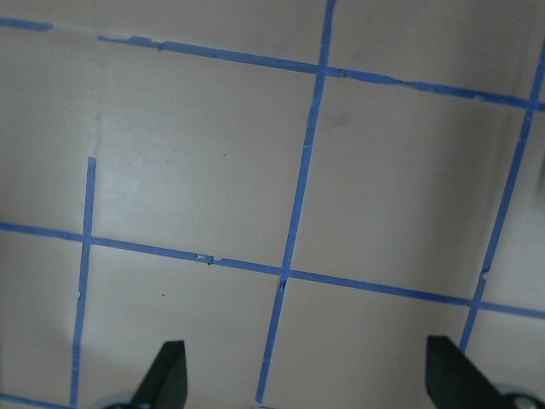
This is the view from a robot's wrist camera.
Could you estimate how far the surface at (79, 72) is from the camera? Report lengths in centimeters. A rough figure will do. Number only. 45
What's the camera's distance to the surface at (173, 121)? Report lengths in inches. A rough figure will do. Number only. 18
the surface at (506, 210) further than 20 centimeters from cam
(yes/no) yes
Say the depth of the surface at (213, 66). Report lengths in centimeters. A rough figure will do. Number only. 44
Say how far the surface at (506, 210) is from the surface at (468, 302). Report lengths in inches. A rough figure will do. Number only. 5
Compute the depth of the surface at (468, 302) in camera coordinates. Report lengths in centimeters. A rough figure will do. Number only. 49
